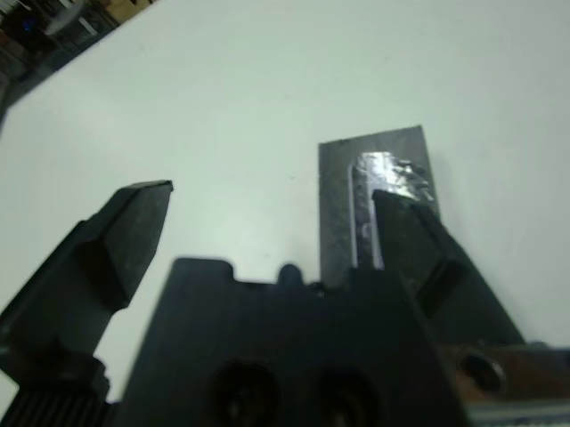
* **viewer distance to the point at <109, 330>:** 18 cm.
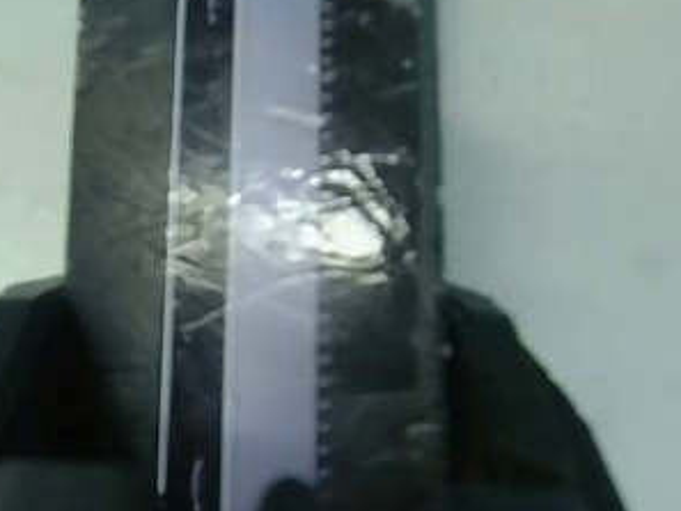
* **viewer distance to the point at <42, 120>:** 14 cm.
